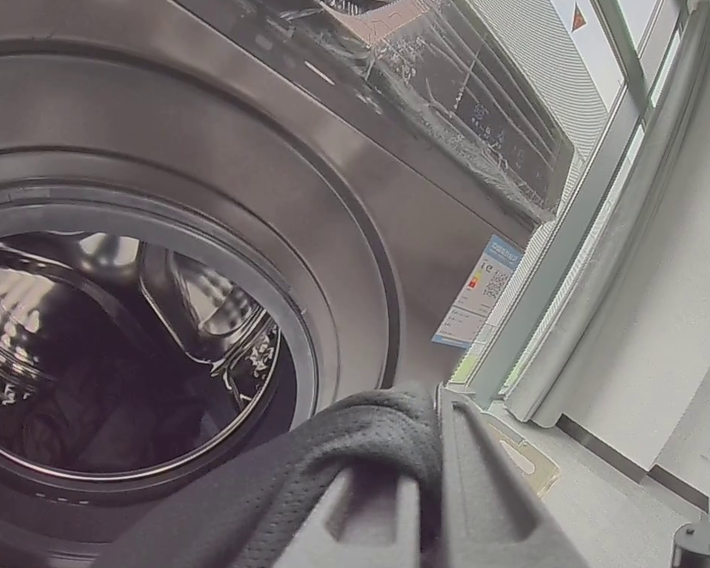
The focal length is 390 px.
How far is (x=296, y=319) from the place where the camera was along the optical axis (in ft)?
0.895

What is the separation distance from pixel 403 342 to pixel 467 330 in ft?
0.258

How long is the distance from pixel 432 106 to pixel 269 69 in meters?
0.107

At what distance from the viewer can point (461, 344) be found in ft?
1.265

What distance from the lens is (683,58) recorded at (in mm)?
1635

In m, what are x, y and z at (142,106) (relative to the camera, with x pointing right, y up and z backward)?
(-0.108, 0.081, -0.171)

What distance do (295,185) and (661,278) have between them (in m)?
2.445

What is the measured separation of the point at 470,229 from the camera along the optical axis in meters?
0.312

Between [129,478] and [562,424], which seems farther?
[562,424]

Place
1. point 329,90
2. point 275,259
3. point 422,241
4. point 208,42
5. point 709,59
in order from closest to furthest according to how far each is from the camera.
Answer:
point 208,42, point 329,90, point 275,259, point 422,241, point 709,59

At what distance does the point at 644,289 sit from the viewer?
1.945m

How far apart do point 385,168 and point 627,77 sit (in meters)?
2.254

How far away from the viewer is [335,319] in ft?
0.988

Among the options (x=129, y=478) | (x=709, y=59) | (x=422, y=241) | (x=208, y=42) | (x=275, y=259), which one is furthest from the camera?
(x=709, y=59)

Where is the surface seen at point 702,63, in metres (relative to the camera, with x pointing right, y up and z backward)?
(2.319, 1.367, -1.694)

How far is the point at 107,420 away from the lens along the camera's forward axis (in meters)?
0.401

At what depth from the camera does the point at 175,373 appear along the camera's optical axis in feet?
1.775

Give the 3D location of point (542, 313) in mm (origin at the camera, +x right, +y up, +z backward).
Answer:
(936, -182, -1876)

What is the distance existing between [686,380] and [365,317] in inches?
91.38

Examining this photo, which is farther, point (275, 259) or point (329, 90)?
point (275, 259)

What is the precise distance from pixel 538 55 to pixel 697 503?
8.755 ft

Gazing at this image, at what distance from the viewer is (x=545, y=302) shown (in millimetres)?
1849
